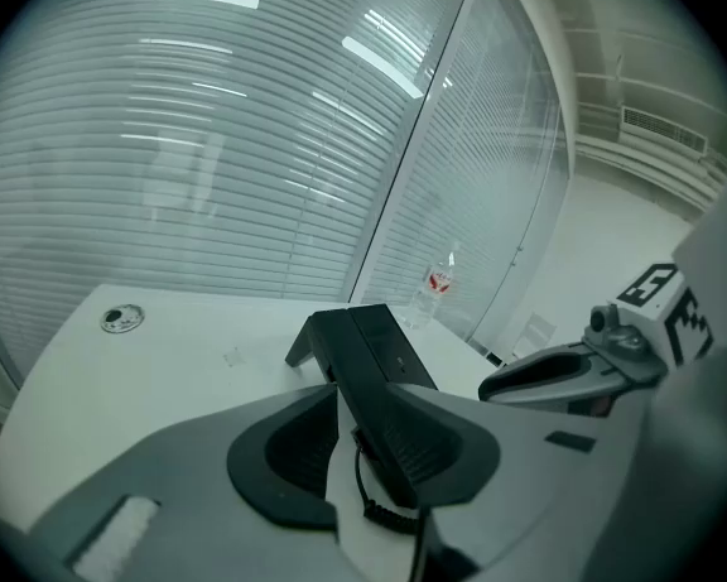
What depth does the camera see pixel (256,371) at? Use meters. 0.211 m
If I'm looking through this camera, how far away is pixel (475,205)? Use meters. 0.605 m
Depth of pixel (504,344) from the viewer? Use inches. 71.6 in
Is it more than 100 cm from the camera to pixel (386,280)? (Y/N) N
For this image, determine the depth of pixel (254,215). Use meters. 0.302 m
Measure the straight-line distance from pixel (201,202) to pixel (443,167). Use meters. 0.581 m
